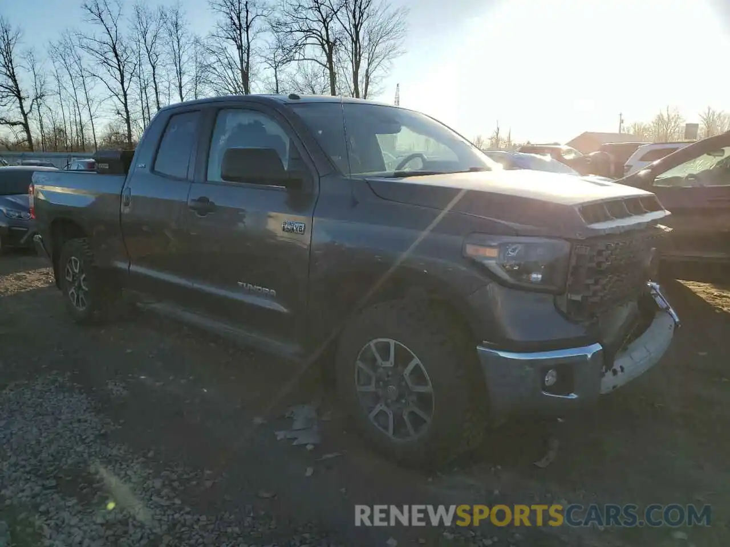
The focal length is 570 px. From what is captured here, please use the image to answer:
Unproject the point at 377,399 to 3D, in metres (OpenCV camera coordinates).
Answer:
(0.07, 0.67, 3.00)

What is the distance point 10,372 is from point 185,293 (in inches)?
60.5

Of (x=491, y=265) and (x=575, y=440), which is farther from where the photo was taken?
(x=575, y=440)

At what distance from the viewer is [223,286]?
3682 mm

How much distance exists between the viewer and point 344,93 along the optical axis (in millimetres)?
27109

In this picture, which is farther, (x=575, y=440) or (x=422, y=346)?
(x=575, y=440)

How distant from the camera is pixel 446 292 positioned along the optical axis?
2654 millimetres

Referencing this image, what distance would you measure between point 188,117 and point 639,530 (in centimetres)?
378

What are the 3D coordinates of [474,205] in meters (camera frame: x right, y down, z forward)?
(0.51, -0.32, 2.64)

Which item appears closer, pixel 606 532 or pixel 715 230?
pixel 606 532

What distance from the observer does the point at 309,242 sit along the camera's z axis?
3129 mm

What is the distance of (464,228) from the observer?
8.53 feet

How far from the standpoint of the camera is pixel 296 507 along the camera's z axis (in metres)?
2.63

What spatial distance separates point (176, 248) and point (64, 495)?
1.81 m

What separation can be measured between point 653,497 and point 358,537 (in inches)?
55.8

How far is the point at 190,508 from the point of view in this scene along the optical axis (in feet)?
8.53

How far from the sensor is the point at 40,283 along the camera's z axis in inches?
296

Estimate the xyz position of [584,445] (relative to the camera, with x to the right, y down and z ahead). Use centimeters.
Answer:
(122, 96, 316)

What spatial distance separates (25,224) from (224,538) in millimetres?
9162

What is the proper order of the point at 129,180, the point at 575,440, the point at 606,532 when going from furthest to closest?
the point at 129,180 > the point at 575,440 > the point at 606,532

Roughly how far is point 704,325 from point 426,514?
387 centimetres

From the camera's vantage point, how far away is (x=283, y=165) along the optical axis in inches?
130

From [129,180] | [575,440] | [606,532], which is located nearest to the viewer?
[606,532]
